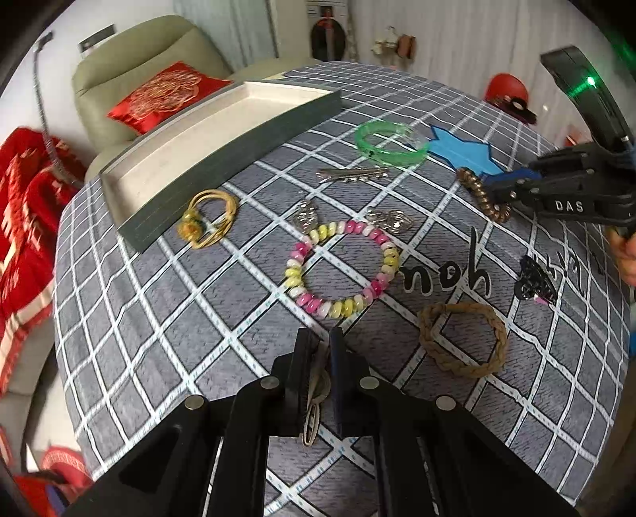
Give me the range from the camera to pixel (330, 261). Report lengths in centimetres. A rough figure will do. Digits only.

15

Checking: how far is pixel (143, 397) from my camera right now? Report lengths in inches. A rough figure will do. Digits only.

4

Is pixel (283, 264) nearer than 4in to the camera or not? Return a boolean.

false

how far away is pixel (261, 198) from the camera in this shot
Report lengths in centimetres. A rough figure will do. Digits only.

19

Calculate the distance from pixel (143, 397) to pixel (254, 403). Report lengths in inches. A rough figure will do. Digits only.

5

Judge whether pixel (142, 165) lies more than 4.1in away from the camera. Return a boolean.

true

